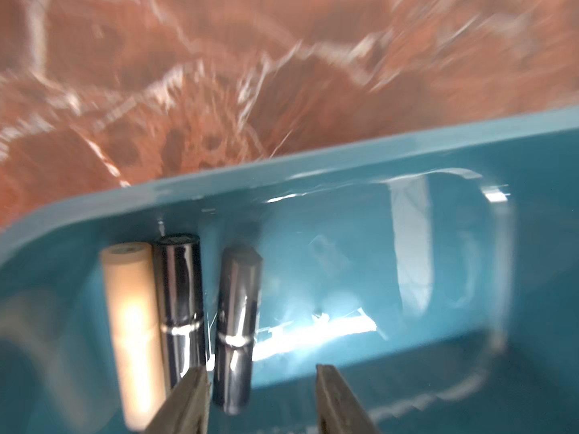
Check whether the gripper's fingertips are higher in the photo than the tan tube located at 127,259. no
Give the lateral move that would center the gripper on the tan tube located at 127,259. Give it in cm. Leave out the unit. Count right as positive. -5.7
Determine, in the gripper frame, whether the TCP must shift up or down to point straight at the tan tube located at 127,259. up
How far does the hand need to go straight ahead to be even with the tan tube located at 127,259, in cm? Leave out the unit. 3.5
